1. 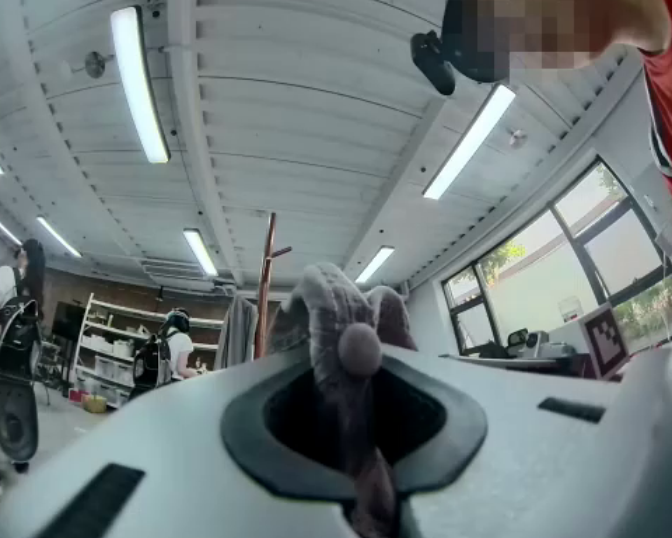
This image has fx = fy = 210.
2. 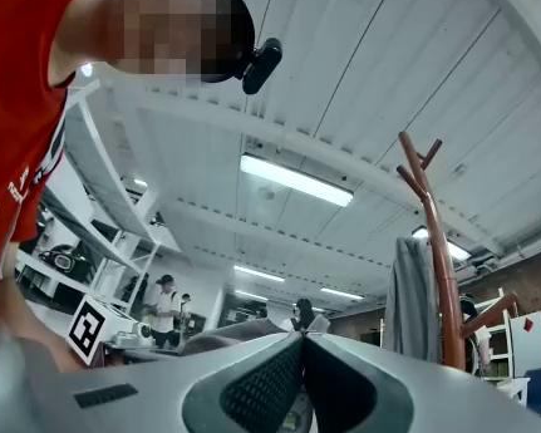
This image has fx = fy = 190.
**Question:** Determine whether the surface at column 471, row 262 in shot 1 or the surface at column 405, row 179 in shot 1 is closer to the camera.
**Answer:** the surface at column 405, row 179 in shot 1

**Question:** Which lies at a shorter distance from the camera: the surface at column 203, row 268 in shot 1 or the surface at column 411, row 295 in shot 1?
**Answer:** the surface at column 203, row 268 in shot 1

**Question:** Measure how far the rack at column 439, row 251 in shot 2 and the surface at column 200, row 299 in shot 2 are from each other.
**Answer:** 5.61 m

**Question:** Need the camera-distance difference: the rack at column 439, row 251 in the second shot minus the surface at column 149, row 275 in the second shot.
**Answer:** -4.87 m

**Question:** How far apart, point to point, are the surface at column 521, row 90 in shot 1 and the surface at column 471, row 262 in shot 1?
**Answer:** 3.06 m

